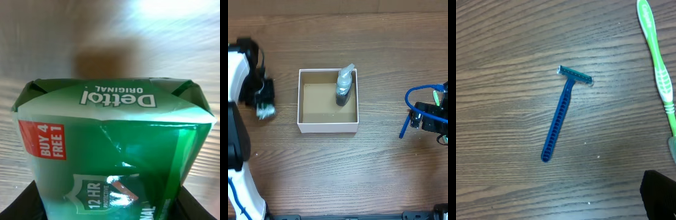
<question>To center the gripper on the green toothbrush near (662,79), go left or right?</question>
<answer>right</answer>
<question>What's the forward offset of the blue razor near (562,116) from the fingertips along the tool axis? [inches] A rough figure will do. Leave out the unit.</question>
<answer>6</answer>
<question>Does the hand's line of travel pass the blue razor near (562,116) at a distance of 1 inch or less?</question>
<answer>no</answer>
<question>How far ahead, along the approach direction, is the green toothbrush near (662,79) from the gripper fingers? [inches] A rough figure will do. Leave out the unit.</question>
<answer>5</answer>
